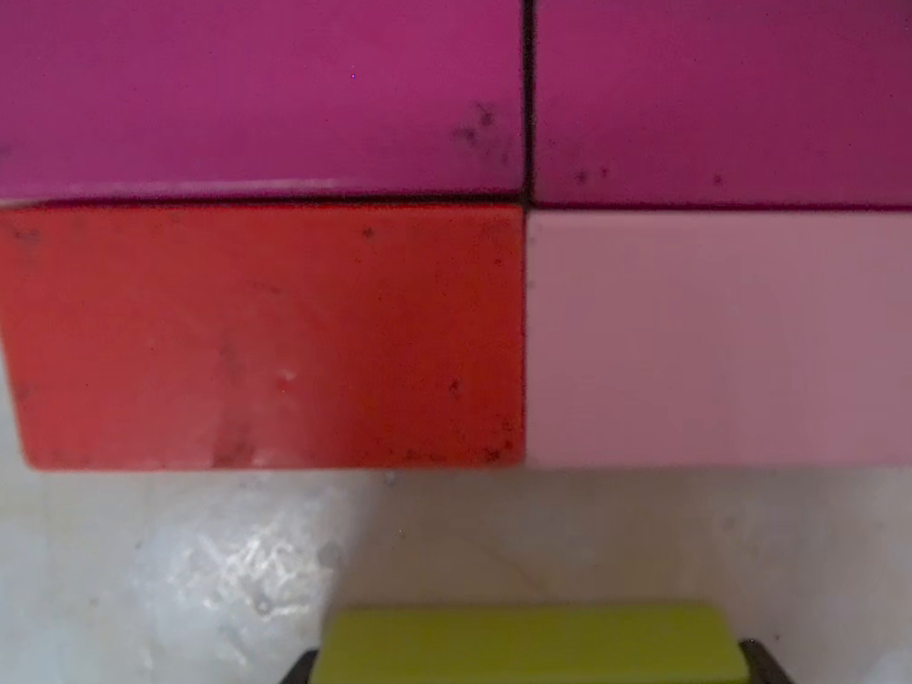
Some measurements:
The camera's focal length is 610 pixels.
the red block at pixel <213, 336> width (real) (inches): 1.1
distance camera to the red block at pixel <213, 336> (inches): 2.8
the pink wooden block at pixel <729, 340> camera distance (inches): 2.9
